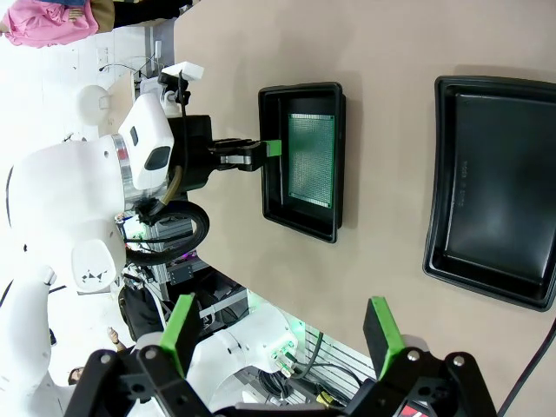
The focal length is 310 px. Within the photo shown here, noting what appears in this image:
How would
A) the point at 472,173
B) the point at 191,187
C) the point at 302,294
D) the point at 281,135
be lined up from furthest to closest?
the point at 302,294 > the point at 281,135 > the point at 191,187 > the point at 472,173

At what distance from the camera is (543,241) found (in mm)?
207

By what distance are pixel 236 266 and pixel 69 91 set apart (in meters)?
2.884

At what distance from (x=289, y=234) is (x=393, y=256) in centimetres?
17.9

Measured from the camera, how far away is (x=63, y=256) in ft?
0.824

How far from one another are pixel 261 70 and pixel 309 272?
1.036 ft

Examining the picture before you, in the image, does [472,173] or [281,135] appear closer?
[472,173]

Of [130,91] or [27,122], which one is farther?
[27,122]

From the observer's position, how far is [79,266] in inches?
10.27

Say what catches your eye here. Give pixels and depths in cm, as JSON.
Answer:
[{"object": "empty tray", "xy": [494, 190], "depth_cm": 23.9}, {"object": "BCB", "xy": [310, 159], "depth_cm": 40.9}, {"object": "loaded tray", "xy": [300, 222], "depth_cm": 42.2}]

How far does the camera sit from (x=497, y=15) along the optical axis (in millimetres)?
182

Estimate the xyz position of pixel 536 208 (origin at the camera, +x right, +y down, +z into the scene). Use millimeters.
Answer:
(233, -8, 209)

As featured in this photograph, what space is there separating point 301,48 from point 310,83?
0.072m

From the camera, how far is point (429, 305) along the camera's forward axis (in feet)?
1.055

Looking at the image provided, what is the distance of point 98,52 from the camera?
2.436 meters

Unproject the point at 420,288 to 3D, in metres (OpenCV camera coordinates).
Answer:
(0.166, 0.083, 0.327)

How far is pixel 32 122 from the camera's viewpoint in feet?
6.998

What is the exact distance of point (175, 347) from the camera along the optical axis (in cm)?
9.6
